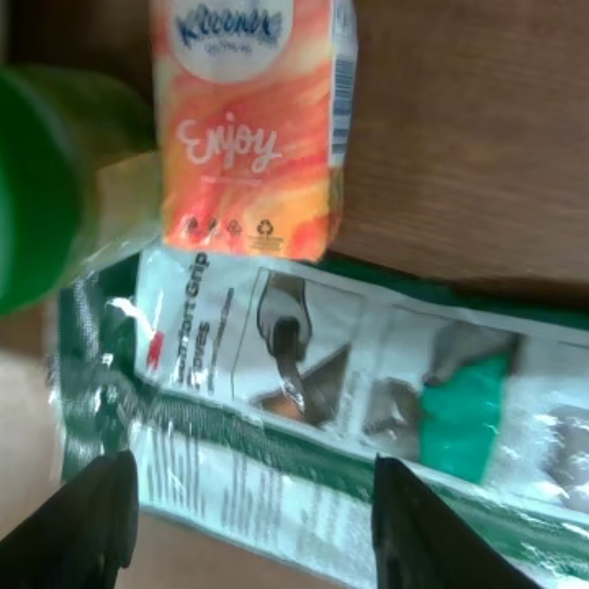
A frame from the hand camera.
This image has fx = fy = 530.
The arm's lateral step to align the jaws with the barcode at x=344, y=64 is 2.9 cm to the right.
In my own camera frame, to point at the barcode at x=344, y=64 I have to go up.
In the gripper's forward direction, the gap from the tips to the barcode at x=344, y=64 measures 9.0 cm.
